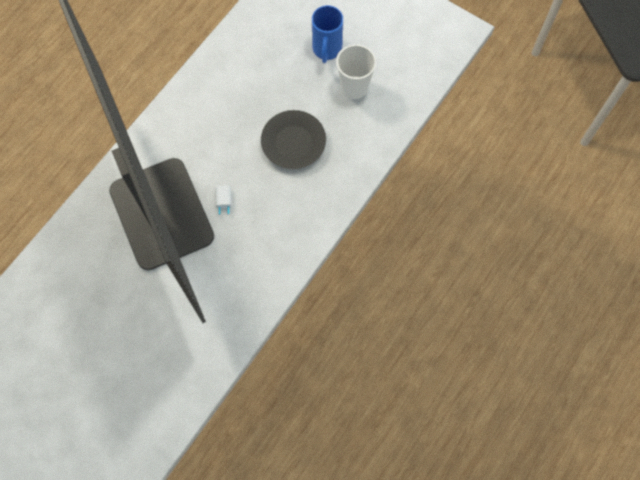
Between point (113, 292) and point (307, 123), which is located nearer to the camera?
point (113, 292)

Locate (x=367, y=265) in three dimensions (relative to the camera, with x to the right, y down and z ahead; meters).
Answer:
(0.154, 0.083, 2.634)

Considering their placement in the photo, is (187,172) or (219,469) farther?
(219,469)

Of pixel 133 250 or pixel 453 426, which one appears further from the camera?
pixel 453 426

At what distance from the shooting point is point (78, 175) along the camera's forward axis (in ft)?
9.018

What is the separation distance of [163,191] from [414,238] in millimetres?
1142

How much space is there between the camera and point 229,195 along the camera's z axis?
1711 millimetres

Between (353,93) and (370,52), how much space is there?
3.91 inches

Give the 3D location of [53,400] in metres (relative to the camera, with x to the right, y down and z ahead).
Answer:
(-0.522, 0.315, 1.589)

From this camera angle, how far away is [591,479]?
7.892 feet

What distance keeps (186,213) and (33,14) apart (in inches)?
65.45

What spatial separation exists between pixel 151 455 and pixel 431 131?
5.353ft

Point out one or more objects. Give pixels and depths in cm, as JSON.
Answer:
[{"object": "plug", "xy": [223, 198], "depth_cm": 170.6}, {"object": "plate", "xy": [293, 139], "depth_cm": 177.1}]

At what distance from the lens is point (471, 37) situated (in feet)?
6.098

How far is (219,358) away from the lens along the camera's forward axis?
161.4cm

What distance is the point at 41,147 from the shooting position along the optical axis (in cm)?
278.5

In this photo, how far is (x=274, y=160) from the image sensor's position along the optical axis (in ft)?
5.707

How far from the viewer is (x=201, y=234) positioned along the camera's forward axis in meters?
1.692
